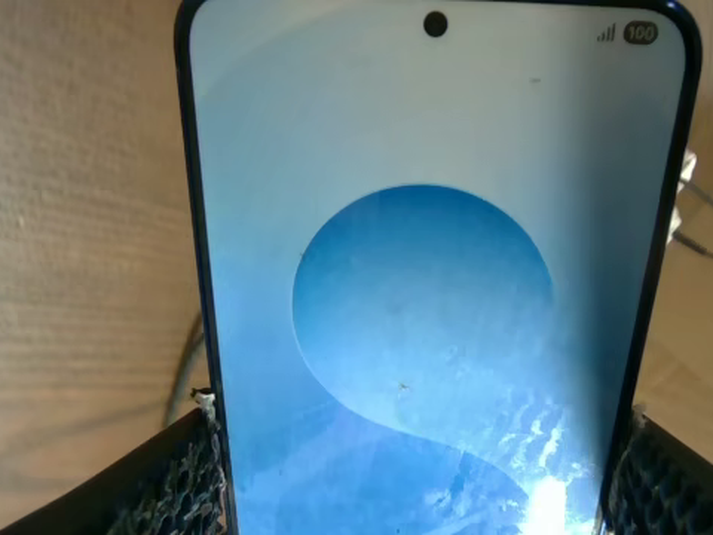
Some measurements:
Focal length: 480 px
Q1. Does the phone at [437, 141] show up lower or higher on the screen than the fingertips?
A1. Higher.

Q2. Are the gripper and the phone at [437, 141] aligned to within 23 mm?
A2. No.

